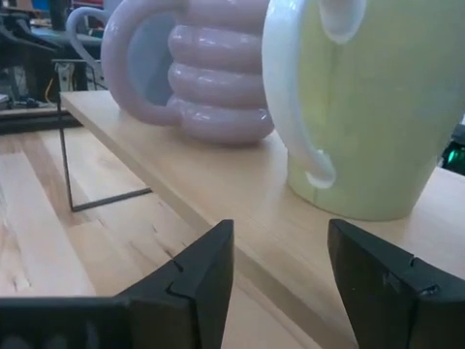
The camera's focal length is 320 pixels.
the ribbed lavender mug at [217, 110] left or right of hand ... left
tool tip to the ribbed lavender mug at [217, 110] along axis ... 129 mm
